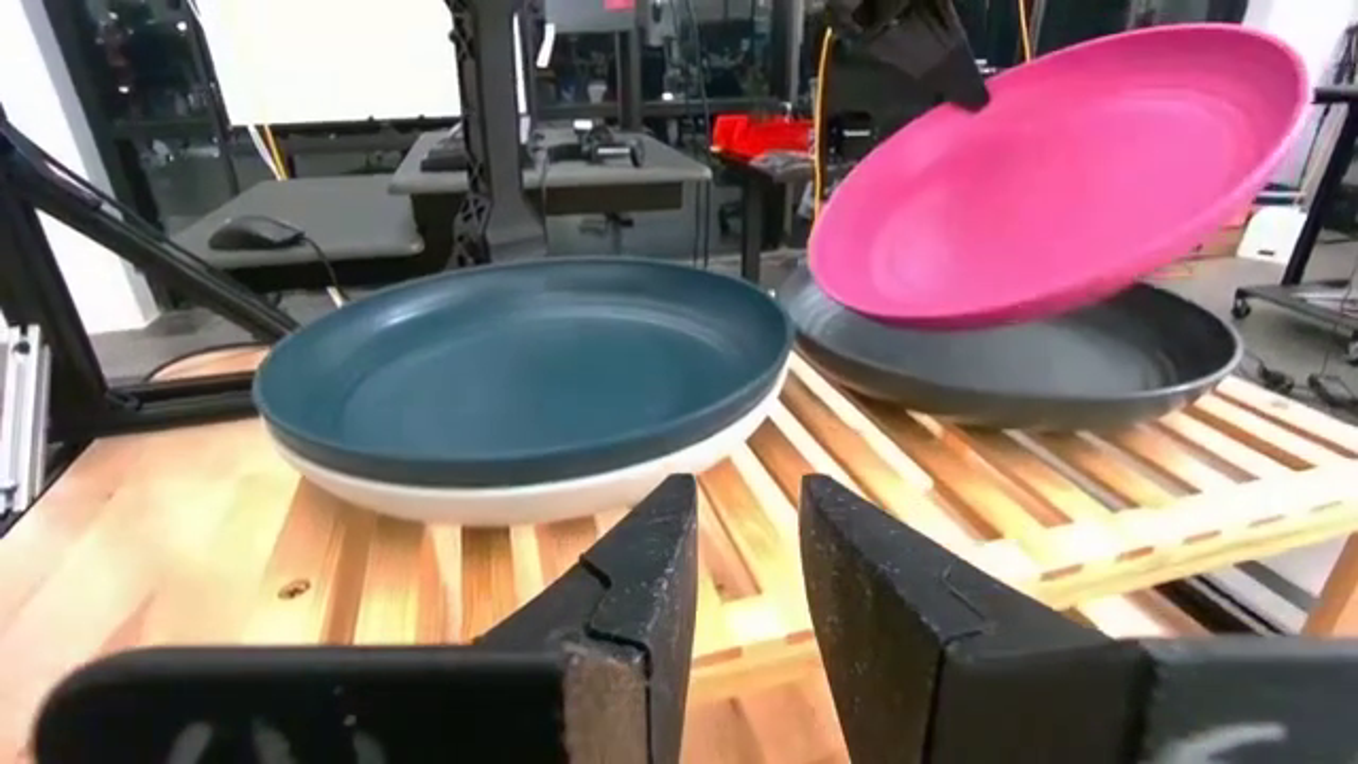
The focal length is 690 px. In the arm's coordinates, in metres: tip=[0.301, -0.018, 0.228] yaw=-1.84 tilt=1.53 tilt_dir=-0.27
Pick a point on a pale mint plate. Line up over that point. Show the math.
Pale mint plate: at (512, 493)
Where the gripper would land: below the image
Error right in the image ≈ -0.060 m
Error up in the image ≈ 0.067 m
Image right, in the arm's axes = (cos(yaw), sin(yaw)) = (cos(-1.84), sin(-1.84)) = (-0.266, -0.964)
Image up, in the arm's axes = (-sin(yaw), cos(yaw)) = (0.964, -0.266)
Move = error right × image right + error up × image up = -0.060 × (-0.266, -0.964) + 0.067 × (0.964, -0.266) = (0.081, 0.040) m
New position = tip + move = (0.301, -0.018) + (0.081, 0.040) = (0.382, 0.022) m
Distance to move = √(0.081² + 0.040²) = 0.090 m
Lined up before moving (within 0.02 m)? 0.090 ≥ 0.02, so no
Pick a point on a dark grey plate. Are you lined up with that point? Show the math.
Dark grey plate: at (1019, 359)
Where the gripper would land: below the image
Error right in the image ≈ 0.132 m
Error up in the image ≈ 0.190 m
Image right, in the arm's axes = (cos(yaw), sin(yaw)) = (cos(-1.84), sin(-1.84)) = (-0.266, -0.964)
Image up, in the arm's axes = (-sin(yaw), cos(yaw)) = (0.964, -0.266)
Move = error right × image right + error up × image up = 0.132 × (-0.266, -0.964) + 0.190 × (0.964, -0.266) = (0.148, -0.178) m
New position = tip + move = (0.301, -0.018) + (0.148, -0.178) = (0.449, -0.196) m
Distance to move = √(0.148² + (-0.178)²) = 0.231 m
Lined up (within 0.02 m)? 0.231 ≥ 0.02, so no
